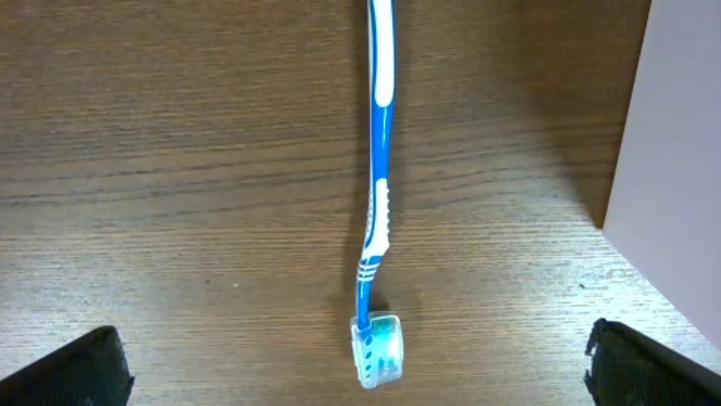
Work out how far the gripper fingertips are from the blue toothbrush at (373, 327). Report lengths in cm. A rough figure will do.

14 cm

